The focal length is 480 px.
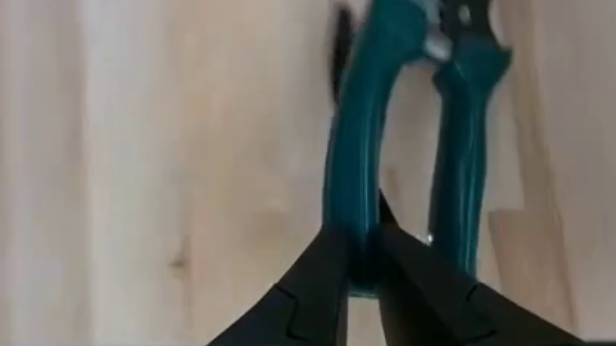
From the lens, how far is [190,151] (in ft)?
0.666

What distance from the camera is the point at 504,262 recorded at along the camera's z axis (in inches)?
6.58

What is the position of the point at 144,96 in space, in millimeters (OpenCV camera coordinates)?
(-71, -33, 210)

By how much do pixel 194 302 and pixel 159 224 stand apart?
3.6 centimetres

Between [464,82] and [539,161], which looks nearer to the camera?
[464,82]

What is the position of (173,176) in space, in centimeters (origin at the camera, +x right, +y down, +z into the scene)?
(-5.6, 0.1, 20.4)

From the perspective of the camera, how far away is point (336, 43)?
0.188 meters

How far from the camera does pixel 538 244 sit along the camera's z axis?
0.164 metres

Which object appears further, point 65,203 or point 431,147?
point 65,203

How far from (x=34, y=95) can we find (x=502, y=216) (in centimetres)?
21.0

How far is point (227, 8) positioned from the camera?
0.202m

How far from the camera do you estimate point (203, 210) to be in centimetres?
20.0

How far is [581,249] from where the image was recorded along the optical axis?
0.527 feet

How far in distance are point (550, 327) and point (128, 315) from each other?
0.183 metres

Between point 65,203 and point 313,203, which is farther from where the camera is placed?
point 65,203

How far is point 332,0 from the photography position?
0.190 m

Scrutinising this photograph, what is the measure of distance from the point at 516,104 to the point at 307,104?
7.8 cm
